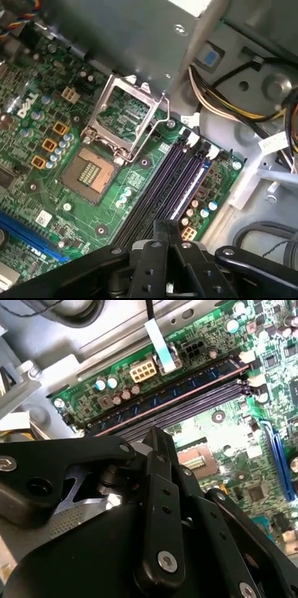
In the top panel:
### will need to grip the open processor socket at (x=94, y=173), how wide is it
40 mm

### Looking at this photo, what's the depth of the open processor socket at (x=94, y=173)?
That's 229 mm.

